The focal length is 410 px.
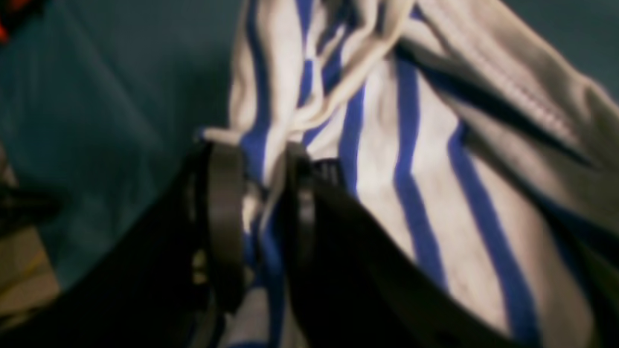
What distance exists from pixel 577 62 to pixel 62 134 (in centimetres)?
38.2

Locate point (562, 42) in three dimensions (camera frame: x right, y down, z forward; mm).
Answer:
(118, -62, 212)

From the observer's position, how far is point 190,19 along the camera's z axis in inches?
12.47

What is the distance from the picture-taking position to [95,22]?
365 mm

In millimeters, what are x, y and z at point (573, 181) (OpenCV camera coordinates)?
(102, 3, 174)

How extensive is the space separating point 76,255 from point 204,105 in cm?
17.1

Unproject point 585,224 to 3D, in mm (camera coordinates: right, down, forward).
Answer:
(106, 20, 173)

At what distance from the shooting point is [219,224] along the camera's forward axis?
3.40 inches

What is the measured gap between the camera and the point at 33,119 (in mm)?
376

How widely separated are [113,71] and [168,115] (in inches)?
3.34

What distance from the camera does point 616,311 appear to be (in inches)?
6.57

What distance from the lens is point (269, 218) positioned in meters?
0.098

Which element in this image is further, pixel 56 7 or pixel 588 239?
pixel 56 7

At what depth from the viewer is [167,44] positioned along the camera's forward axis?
321 millimetres

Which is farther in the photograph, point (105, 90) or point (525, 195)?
point (105, 90)

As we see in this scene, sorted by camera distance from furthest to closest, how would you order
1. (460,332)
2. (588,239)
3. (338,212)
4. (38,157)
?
(38,157)
(588,239)
(338,212)
(460,332)

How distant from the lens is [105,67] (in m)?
0.346

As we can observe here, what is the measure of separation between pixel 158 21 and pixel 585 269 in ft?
1.071

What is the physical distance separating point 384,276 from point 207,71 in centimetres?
26.4

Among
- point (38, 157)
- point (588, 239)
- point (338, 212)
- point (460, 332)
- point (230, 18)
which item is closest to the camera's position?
point (460, 332)

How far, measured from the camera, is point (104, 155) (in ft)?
1.070

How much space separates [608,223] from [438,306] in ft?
0.460

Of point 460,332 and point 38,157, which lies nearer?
point 460,332
